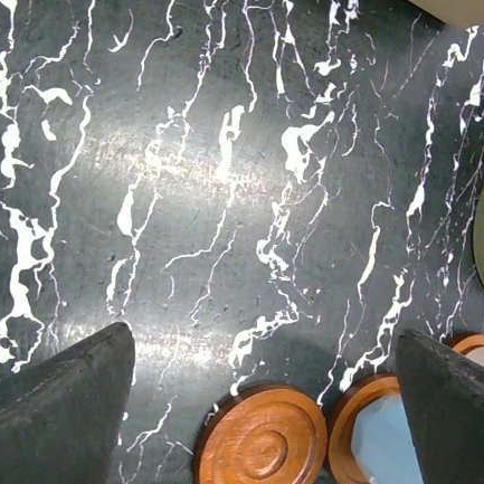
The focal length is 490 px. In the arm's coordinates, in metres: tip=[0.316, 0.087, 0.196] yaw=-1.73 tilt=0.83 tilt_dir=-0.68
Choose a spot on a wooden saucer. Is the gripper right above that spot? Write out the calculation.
Wooden saucer: at (261, 444)
Spot straight below the gripper: (129, 255)
Gap right in the image ≈ 0.090 m
Gap up in the image ≈ -0.153 m
Image right, in the arm's axes = (cos(yaw), sin(yaw)) = (cos(-1.73), sin(-1.73)) = (-0.159, -0.987)
Image up, in the arm's axes = (-sin(yaw), cos(yaw)) = (0.987, -0.159)
Move = gap right × image right + gap up × image up = 0.090 × (-0.159, -0.987) + (-0.153) × (0.987, -0.159) = (-0.165, -0.065) m
New position = tip + move = (0.316, 0.087) + (-0.165, -0.065) = (0.151, 0.022) m
Distance to move = √((-0.165)² + (-0.065)²) = 0.177 m
Lined up (within 0.02 m)? 0.177 ≥ 0.02, so no
